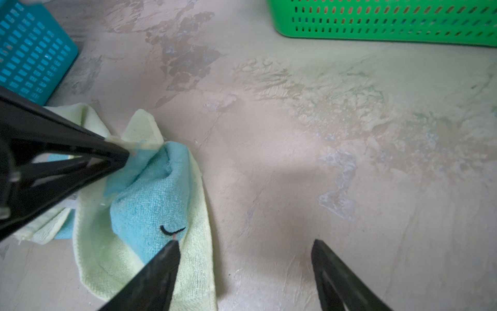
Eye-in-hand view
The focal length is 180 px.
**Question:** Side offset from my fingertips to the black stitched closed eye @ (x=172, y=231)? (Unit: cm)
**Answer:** 6.4 centimetres to the left

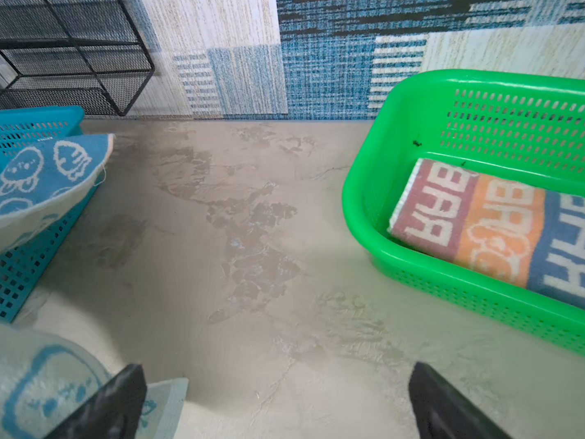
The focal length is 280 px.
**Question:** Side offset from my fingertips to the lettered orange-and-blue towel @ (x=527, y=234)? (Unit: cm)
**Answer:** 24.9 centimetres to the right

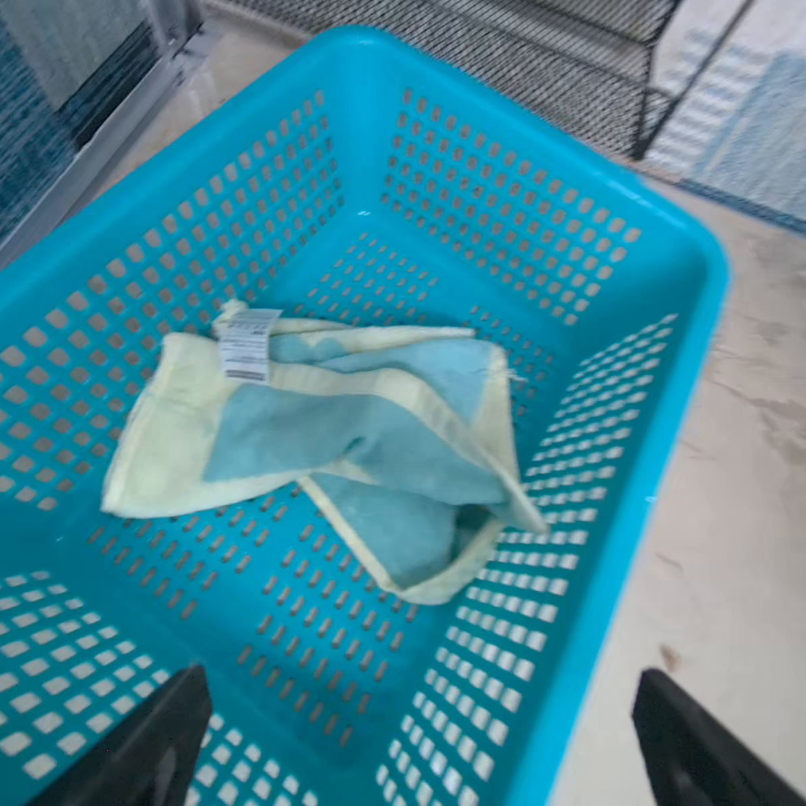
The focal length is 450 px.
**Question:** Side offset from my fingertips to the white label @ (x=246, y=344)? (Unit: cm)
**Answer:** 9.3 centimetres to the left

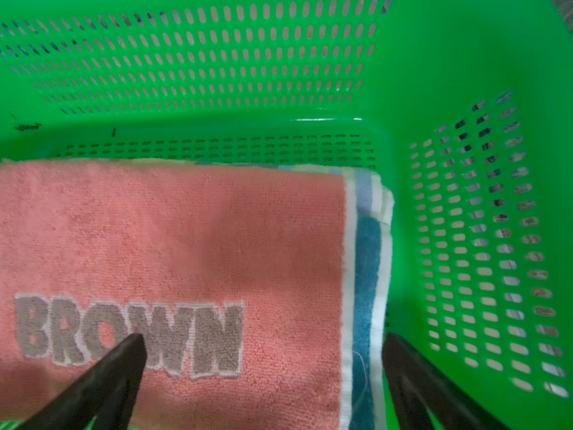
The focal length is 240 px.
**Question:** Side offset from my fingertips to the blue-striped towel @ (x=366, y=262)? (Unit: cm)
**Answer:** 5.5 centimetres to the right

